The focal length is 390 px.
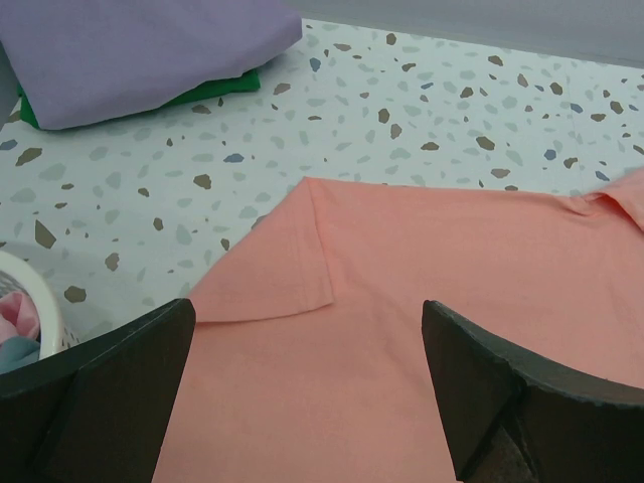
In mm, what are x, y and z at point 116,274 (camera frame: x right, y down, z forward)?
(-184, 25, 337)

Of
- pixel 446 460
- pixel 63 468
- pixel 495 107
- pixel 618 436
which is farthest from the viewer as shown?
pixel 495 107

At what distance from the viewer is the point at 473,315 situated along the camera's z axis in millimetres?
342

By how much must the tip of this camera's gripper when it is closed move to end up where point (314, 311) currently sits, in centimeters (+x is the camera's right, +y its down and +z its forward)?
(-0.4, 3.2, 18.6)

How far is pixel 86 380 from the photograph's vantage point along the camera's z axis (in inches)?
3.18

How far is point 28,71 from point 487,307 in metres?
0.468

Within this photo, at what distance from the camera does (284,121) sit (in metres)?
0.412

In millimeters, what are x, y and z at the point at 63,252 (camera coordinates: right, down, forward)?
(-233, 6, 342)

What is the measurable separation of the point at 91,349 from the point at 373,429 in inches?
10.08

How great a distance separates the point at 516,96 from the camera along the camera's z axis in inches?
17.60

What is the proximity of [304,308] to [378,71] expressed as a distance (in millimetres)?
288

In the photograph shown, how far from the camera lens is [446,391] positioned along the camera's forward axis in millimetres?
120

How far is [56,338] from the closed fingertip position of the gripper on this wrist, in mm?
180

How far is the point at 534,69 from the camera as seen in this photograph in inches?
18.34

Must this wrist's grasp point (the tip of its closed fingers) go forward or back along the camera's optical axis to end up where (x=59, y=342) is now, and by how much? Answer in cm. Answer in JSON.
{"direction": "forward", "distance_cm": 8.6}

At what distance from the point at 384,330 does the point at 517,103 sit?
308 mm

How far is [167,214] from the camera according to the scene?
0.362 metres

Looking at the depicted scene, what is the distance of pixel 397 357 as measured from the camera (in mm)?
323

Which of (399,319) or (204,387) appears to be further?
(399,319)

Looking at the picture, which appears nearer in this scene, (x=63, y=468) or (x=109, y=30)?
(x=63, y=468)

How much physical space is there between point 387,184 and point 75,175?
0.302 metres

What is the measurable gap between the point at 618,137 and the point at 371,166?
285 mm

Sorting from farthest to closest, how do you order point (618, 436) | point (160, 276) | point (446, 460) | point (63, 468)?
point (160, 276) → point (446, 460) → point (63, 468) → point (618, 436)

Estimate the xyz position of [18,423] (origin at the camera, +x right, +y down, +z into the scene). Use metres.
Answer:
(-0.051, 0.029, 0.063)

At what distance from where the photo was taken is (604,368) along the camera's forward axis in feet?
1.083

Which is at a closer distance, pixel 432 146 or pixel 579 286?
pixel 579 286

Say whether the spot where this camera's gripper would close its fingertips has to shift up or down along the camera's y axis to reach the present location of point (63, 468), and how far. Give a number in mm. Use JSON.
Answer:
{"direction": "down", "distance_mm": 18}
